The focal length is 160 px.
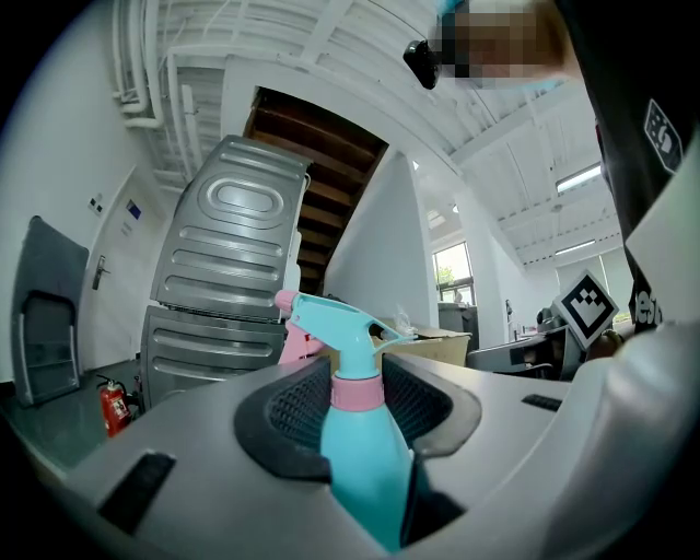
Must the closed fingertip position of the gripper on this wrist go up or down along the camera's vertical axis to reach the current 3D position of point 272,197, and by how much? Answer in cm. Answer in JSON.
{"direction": "up", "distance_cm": 40.0}

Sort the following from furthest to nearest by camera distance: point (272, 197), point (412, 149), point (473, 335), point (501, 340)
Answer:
point (473, 335)
point (412, 149)
point (501, 340)
point (272, 197)

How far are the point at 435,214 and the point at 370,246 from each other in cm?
165.3

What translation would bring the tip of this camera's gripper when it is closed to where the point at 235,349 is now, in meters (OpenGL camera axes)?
(-0.391, -0.183, -0.343)

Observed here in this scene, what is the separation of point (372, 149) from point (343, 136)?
0.32 meters

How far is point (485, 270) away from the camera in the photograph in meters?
1.36

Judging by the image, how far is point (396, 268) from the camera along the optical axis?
1.25 m

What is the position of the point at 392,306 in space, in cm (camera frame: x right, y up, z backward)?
(30.2, -21.9, -121.2)

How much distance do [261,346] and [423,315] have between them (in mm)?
881

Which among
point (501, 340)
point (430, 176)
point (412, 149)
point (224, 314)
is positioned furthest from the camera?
point (430, 176)

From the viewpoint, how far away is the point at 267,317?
53.4 cm

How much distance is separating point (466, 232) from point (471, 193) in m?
0.50

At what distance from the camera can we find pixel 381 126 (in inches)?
42.51

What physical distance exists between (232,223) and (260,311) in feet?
1.14

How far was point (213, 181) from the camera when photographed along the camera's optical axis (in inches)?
19.63

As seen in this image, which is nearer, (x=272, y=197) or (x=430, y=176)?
(x=272, y=197)

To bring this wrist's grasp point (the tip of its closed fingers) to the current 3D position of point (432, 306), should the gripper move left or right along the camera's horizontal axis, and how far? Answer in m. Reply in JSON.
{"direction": "right", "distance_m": 0.488}

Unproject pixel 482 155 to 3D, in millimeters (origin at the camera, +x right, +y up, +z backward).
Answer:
(1376, 1287, -1221)

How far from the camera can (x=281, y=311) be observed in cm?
57.3

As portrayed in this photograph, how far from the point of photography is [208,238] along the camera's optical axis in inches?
18.48

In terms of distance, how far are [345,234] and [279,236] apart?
61.96 inches

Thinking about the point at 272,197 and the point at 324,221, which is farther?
the point at 324,221

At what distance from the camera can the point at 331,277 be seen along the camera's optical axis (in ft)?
7.72

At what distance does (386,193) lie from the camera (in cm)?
151.6

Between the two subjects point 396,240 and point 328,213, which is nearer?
point 396,240

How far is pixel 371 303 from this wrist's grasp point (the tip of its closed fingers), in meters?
1.36

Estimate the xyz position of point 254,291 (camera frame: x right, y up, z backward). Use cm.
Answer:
(-34.3, -4.8, -52.8)
